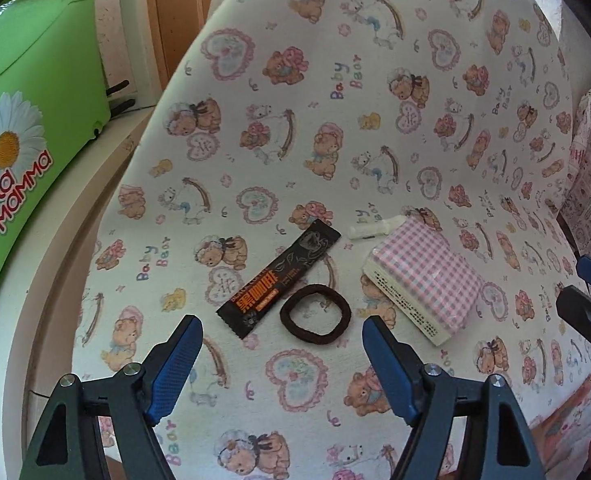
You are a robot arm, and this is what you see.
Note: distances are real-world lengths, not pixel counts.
Q1. Measure the straight-line distance from the point at (x=286, y=118) to the point at (x=246, y=81).
A1. 4.5 cm

Q2. Say whether the point at (x=246, y=81) sits closer to the lens than the point at (x=286, y=118) does. (Y/N)
A2. Y

Q3. Give me the range from the camera to the point at (x=447, y=71).
A3. 14.0 cm

Q4. Pick the farther one: the point at (x=355, y=223) or the point at (x=189, y=404).
A4. the point at (x=355, y=223)

Q5. How far is it from the point at (x=173, y=166) over to the point at (x=355, y=223)?
A5. 14.5 cm

Q6. does the point at (x=90, y=252) exceed 37 cm in distance from the camera
(Y/N)
A6. N

Q7. What's the as-the-crow-flies distance from the point at (x=90, y=252) to the point at (x=447, y=71)?
A7. 37.3 cm

